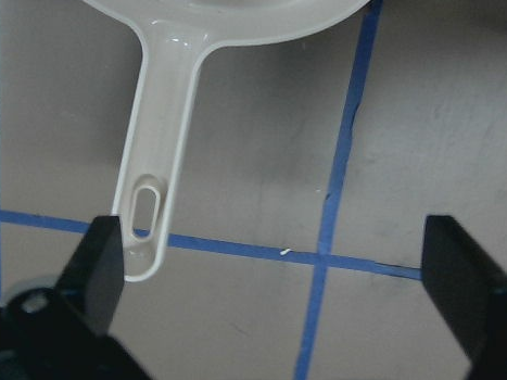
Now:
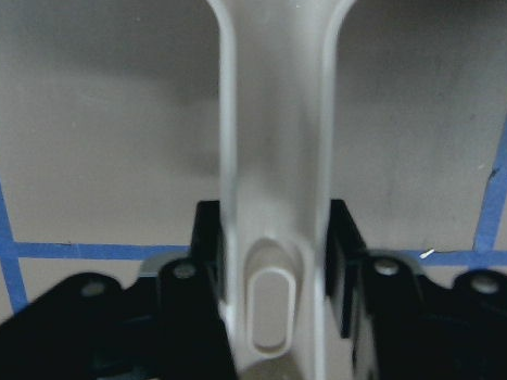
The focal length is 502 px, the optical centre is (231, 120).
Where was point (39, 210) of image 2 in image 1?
[21, 187]
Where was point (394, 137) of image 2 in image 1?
[262, 163]
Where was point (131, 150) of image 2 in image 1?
[90, 152]
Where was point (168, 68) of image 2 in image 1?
[121, 100]
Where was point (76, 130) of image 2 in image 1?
[56, 134]
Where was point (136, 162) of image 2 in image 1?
[92, 160]
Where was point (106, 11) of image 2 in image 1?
[88, 60]
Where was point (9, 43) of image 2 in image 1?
[23, 72]
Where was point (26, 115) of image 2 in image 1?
[25, 120]
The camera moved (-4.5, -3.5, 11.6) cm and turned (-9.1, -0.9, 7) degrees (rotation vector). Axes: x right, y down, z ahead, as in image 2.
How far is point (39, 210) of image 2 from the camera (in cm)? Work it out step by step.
Same point in image 1: (21, 187)
Lens distortion: small
Corrected for the turn = (21, 187) rotated by (9.1, 0.9, -7) degrees = (37, 131)
Disparity in y = 131 - 210 = -79 px
Pixels from centre = 131 - 120 = 11 px
Depth = (focal length · move down - pixels from centre · move ahead) / disparity = (502 · (-3.5) - 11 · 11.6) / (-79) = (-1757 - 127.6) / (-79) = -1884.6 / (-79) = 23.9 cm
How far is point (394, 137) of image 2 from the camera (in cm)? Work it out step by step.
Same point in image 1: (262, 163)
Lens distortion: small
Corrected for the turn = (262, 163) rotated by (9.1, 0.9, -7) degrees = (270, 79)
Disparity in x = 270 - 394 = -124 px
Pixels from centre = 270 - 231 = 39 px
Depth = (focal length · move right - pixels from centre · move ahead) / disparity = (502 · (-4.5) - 39 · 11.6) / (-124) = (-2259 - 452.4) / (-124) = -2711.4 / (-124) = 21.9 cm
